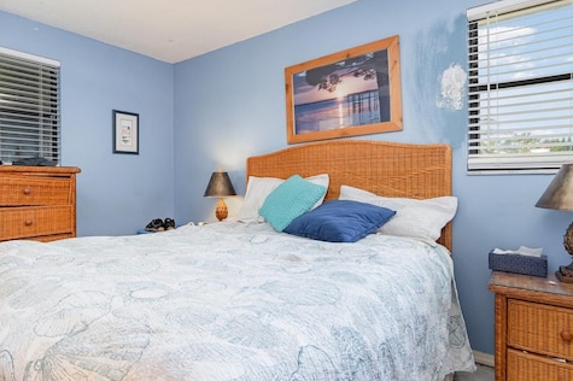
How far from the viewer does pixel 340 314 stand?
104 centimetres

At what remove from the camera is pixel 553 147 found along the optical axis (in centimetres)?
219

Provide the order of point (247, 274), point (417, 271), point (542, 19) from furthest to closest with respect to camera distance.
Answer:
1. point (542, 19)
2. point (417, 271)
3. point (247, 274)

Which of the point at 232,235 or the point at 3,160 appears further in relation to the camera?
the point at 3,160

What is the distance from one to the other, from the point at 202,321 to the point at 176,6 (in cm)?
262

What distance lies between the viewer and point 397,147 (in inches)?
103

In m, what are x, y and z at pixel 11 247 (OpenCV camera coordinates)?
(-1.24, 0.26, 1.53)

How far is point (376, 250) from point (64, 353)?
1383 mm

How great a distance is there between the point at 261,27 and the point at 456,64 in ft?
5.47

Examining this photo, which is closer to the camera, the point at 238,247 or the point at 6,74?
the point at 238,247

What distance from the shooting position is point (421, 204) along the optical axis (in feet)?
7.91

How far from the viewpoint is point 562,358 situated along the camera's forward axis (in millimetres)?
1783

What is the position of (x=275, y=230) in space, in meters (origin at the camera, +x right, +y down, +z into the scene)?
(-0.08, 0.27, 2.47)

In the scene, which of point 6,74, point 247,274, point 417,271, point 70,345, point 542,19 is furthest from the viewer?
point 6,74

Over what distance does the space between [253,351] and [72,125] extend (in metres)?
3.19

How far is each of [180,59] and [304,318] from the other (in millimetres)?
3729

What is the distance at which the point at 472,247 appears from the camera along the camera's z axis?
2.44m

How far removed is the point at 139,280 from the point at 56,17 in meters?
2.74

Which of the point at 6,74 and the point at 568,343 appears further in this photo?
the point at 6,74

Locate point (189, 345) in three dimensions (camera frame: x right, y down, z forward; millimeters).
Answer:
(-195, 308, 730)

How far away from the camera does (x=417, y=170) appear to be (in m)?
2.54

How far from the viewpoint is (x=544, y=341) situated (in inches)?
71.4

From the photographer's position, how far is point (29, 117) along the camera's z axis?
2.89 m
